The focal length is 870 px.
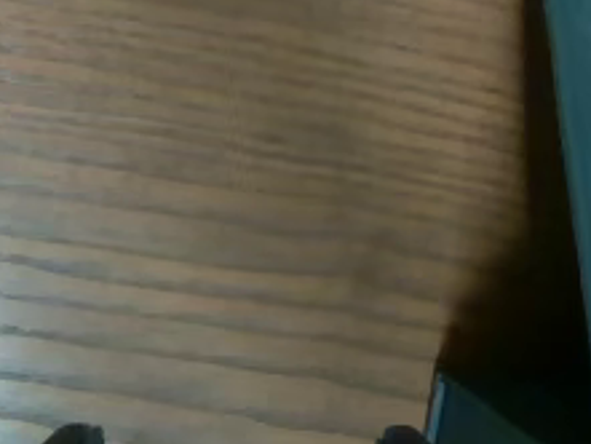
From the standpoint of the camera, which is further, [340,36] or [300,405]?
[300,405]

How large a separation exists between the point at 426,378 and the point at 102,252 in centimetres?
11.4

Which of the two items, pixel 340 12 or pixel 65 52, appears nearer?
pixel 65 52

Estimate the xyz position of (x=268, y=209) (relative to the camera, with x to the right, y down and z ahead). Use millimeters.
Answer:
(-8, -4, 253)

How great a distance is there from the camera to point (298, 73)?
0.808ft

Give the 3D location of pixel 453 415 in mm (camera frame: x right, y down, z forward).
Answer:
(48, 60, 278)

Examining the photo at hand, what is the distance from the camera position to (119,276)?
0.242 meters

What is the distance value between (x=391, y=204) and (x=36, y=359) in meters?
0.113

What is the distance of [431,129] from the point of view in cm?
26.6

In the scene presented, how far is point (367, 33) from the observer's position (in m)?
0.251

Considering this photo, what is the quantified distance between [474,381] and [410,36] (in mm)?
110

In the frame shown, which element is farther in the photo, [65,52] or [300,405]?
[300,405]

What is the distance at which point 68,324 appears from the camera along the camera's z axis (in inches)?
9.44

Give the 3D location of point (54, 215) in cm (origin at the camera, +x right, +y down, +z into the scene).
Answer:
(-6.5, -0.2, 23.1)

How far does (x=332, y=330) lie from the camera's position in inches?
10.64

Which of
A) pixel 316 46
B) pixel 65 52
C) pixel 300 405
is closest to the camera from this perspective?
pixel 65 52

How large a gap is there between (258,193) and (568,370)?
0.425 ft

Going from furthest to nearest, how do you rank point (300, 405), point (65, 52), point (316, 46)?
point (300, 405), point (316, 46), point (65, 52)

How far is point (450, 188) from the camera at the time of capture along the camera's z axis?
27.3cm

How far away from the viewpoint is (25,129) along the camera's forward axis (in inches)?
8.78

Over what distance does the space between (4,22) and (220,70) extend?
0.059 m

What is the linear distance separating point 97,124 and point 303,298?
0.081 metres

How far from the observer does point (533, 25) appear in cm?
27.0
